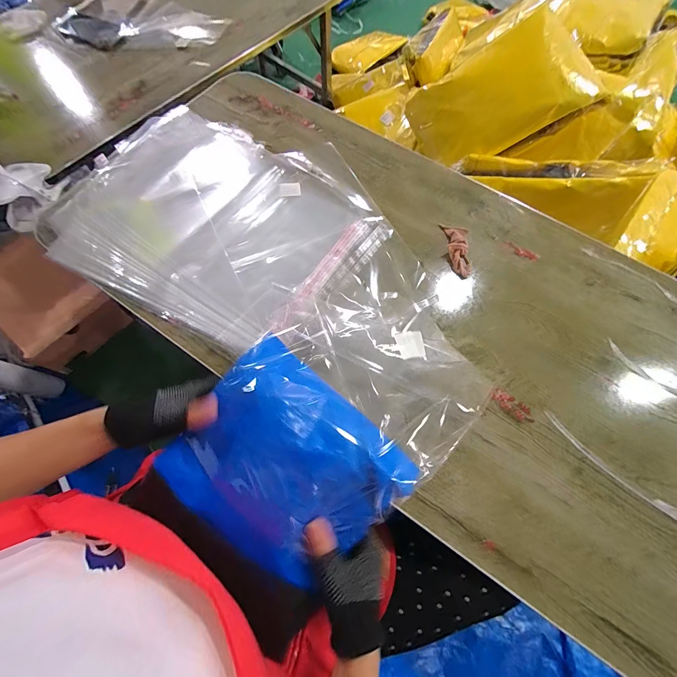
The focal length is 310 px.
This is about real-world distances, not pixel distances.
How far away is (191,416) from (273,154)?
0.562 metres

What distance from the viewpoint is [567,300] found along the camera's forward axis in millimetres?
540

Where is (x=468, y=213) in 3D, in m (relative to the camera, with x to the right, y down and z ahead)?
(0.252, -0.242, 0.601)

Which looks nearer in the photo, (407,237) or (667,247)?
(407,237)

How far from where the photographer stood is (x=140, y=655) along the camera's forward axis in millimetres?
197

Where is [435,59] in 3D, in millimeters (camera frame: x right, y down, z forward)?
(265, -758, 845)

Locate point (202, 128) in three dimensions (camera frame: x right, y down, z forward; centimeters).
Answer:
(-28.7, -44.1, 65.3)

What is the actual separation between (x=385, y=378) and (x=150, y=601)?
0.341 meters

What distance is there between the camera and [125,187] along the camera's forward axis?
0.581m

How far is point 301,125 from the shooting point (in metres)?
0.683

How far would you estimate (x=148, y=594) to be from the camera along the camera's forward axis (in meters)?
0.223

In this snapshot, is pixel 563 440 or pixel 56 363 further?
pixel 56 363

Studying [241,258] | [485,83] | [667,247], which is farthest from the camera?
[667,247]

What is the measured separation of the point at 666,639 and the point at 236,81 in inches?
47.79

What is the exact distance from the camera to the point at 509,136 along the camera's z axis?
644mm

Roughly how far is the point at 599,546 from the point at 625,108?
770mm

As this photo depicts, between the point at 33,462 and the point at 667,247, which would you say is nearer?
the point at 33,462

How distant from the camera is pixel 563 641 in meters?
0.608

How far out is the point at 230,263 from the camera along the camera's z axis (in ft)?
1.781

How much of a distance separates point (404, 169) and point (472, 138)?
170 mm

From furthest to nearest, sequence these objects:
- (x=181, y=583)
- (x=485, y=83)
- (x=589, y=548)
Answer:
(x=485, y=83) → (x=589, y=548) → (x=181, y=583)

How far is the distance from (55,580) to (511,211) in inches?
30.27

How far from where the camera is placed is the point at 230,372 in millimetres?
347
